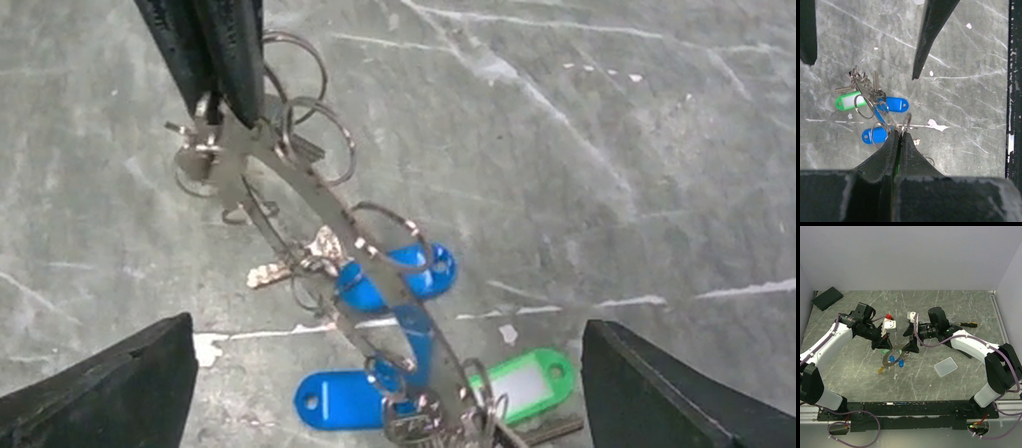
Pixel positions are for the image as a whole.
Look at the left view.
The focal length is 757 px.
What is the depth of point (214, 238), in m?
0.327
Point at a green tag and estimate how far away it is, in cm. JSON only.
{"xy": [530, 382], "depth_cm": 29.1}
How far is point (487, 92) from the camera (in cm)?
33.7
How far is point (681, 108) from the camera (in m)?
0.325
